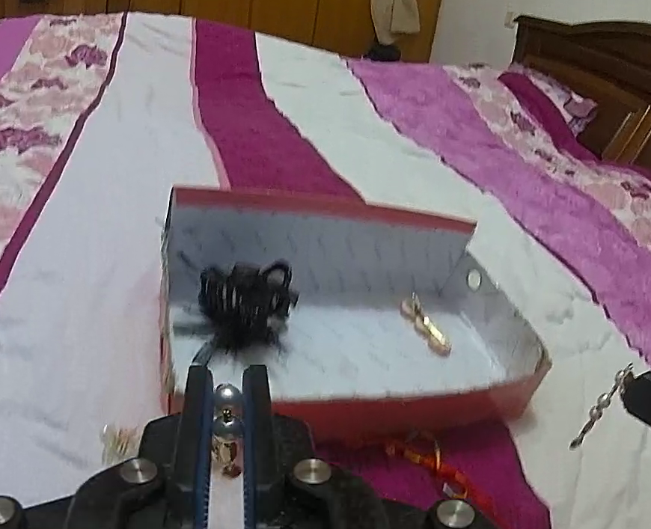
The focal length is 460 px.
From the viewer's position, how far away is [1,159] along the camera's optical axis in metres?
0.437

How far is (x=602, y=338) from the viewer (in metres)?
0.454

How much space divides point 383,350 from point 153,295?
179mm

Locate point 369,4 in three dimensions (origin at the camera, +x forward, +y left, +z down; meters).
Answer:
(2.432, -0.332, -1.533)

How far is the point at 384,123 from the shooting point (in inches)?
40.09

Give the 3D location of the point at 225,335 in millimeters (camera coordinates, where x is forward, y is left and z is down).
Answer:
(305, 67, 48)

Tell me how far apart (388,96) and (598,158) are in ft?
2.454

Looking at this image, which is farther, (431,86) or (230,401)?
(431,86)

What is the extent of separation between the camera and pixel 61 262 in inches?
12.73

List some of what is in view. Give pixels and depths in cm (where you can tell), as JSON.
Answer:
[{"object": "silver-bead earring", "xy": [227, 413], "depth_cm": 11.1}, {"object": "black hair clip", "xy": [244, 305], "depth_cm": 30.4}, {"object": "chain", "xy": [602, 405]}, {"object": "gold clip", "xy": [426, 323], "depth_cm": 37.7}, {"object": "open red box", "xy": [420, 402], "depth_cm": 25.4}]

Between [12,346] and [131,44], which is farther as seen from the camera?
[131,44]

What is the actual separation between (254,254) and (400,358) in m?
0.140

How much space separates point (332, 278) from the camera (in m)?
0.396

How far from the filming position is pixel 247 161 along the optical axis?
1.981 ft

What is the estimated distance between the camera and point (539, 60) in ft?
5.593

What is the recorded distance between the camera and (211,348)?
0.972 feet

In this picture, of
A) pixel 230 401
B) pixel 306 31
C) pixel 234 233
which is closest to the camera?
pixel 230 401

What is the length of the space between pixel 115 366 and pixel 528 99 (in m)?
1.636
